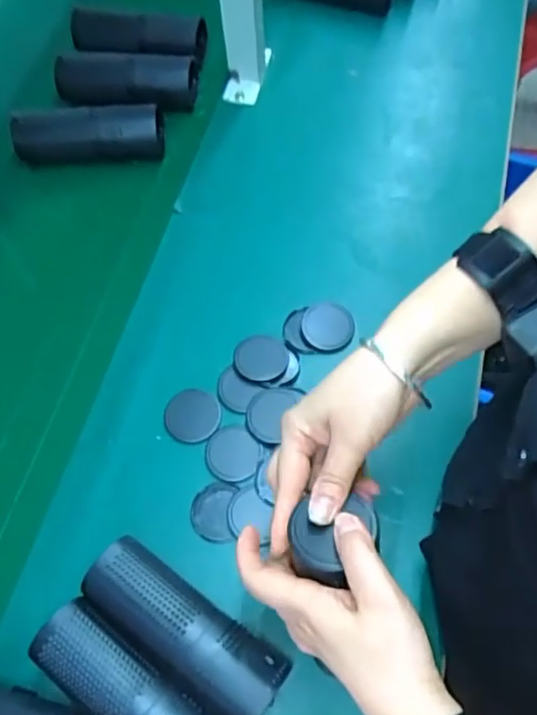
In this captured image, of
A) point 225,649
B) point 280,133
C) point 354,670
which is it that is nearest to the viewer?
point 354,670

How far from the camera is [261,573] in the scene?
357 mm

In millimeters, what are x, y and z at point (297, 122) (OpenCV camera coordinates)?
(35, -277, 733)

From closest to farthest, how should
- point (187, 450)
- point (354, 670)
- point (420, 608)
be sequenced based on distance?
1. point (354, 670)
2. point (420, 608)
3. point (187, 450)

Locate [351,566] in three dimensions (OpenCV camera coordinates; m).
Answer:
(0.045, 0.113, 0.331)

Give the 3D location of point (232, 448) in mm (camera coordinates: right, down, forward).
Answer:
(-32, 81, 551)

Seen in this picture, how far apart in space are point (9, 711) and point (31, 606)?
8.8 centimetres

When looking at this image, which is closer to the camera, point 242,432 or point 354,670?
point 354,670

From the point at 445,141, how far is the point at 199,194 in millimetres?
290

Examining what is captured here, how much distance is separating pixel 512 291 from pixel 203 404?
30.5 cm

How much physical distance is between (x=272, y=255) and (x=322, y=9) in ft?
1.363

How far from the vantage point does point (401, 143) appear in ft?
2.332

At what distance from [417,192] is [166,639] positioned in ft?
1.679

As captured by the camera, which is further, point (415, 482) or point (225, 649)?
point (415, 482)

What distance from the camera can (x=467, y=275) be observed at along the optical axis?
14.44 inches

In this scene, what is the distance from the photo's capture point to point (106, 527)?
526 mm

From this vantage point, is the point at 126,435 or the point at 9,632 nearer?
the point at 9,632

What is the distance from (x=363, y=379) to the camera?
371 millimetres

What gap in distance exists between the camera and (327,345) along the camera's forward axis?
23.24 inches

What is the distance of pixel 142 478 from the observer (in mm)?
545

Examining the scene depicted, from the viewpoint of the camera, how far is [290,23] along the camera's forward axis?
0.810m

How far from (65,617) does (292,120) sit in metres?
0.577

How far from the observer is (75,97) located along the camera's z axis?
776 mm
